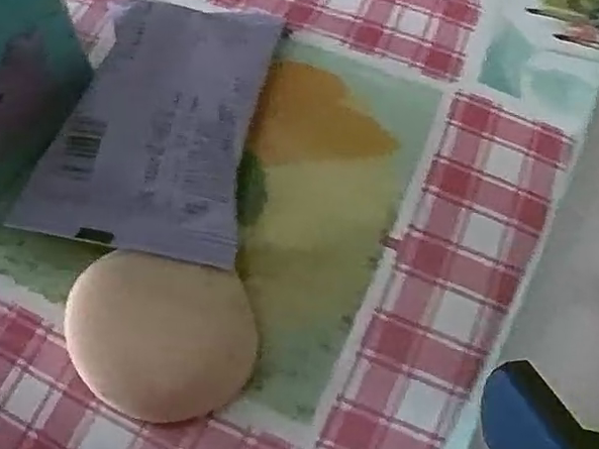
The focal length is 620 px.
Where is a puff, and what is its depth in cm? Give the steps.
Pixel: (162, 341)
Edge pixels: (63, 324), (258, 358)
Apparent size = sqrt((258 - 63)**2 + (358 - 324)**2) = 198 px
Real size ~ 5.2 cm
Depth = focal length * real size / apparent size = 620 * 5.2 / 198 = 16.3 cm
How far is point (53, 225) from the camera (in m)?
0.165
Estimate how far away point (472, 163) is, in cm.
18.3
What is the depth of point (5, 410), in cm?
15.8
